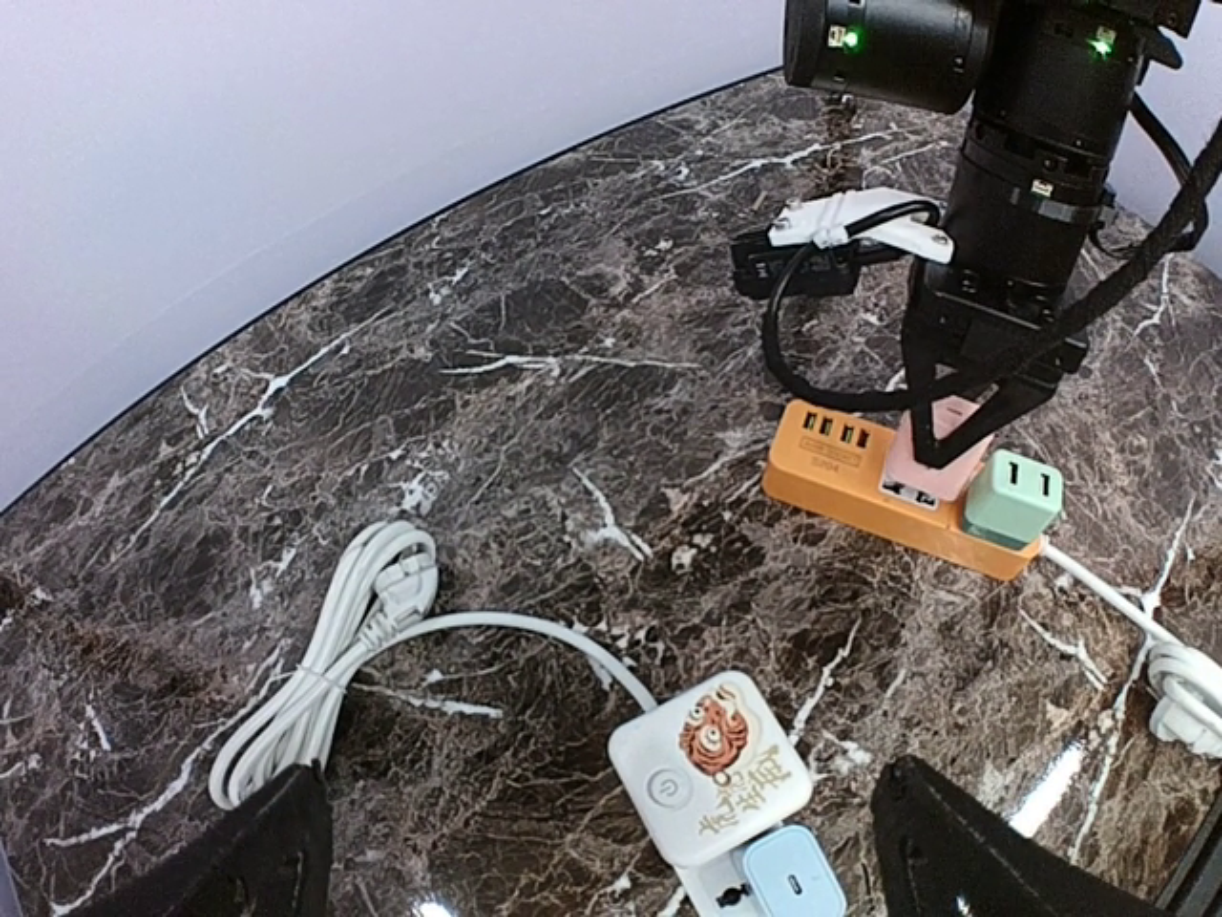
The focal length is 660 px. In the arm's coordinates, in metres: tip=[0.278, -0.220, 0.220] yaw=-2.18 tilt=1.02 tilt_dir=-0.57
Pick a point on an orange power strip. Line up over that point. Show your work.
Orange power strip: pixel (829, 453)
Going straight down, the gripper lands at: (641, 838)
Gap right in the image ≈ 0.108 m
Gap up in the image ≈ 0.181 m
Image right, in the arm's axes = (cos(yaw), sin(yaw)) = (cos(-2.18), sin(-2.18)) = (-0.572, -0.820)
Image up, in the arm's axes = (-sin(yaw), cos(yaw)) = (0.820, -0.572)
Move = gap right × image right + gap up × image up = 0.108 × (-0.572, -0.820) + 0.181 × (0.820, -0.572) = (0.087, -0.192) m
New position = tip + move = (0.278, -0.220) + (0.087, -0.192) = (0.365, -0.412) m
Length of the move = √(0.087² + (-0.192)²) = 0.211 m
Lined up before the move (within 0.02 m)? 0.211 ≥ 0.02, so no
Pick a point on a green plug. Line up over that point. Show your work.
Green plug: pixel (1016, 495)
Going straight down, the gripper lands at: (641, 838)
Gap right in the image ≈ 0.181 m
Gap up in the image ≈ 0.123 m
Image right, in the arm's axes = (cos(yaw), sin(yaw)) = (cos(-2.18), sin(-2.18)) = (-0.572, -0.820)
Image up, in the arm's axes = (-sin(yaw), cos(yaw)) = (0.820, -0.572)
Move = gap right × image right + gap up × image up = 0.181 × (-0.572, -0.820) + 0.123 × (0.820, -0.572) = (-0.003, -0.219) m
New position = tip + move = (0.278, -0.220) + (-0.003, -0.219) = (0.275, -0.439) m
Length of the move = √((-0.003)² + (-0.219)²) = 0.219 m
Lined up before the move (within 0.02 m)? 0.219 ≥ 0.02, so no
